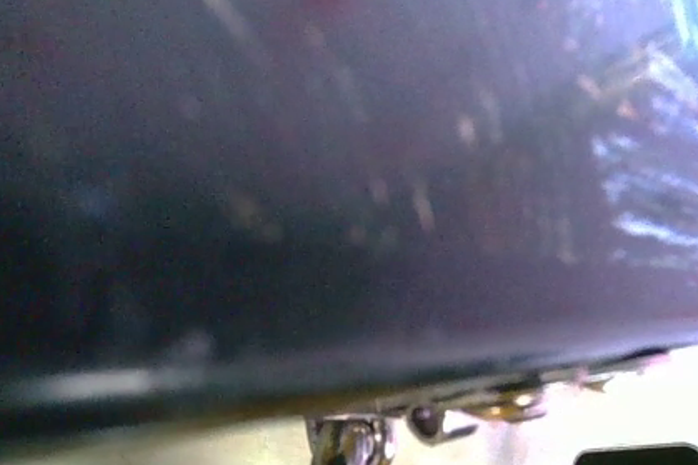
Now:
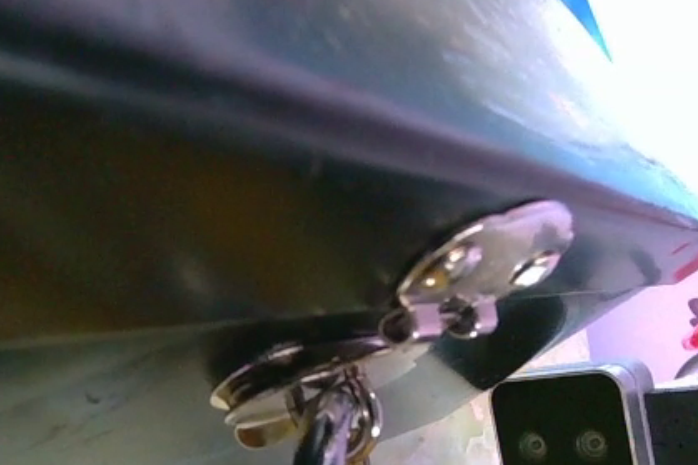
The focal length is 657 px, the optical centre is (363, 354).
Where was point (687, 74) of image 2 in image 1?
out of view
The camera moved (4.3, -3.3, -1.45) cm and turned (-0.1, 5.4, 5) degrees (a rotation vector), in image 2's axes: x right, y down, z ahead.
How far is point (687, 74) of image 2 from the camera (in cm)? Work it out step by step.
Same point in image 1: out of view, so can't triangulate
Depth by eye ≈ 28.1 cm
